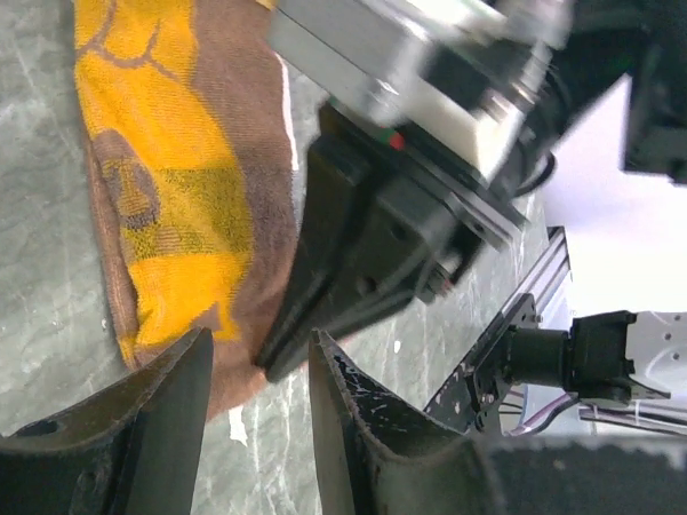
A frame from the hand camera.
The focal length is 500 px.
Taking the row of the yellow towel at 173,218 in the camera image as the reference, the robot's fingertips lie below it.
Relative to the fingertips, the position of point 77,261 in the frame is higher.
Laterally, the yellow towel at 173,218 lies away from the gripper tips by 4.5 cm to the left.
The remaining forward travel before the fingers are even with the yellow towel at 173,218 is 9.0 cm.
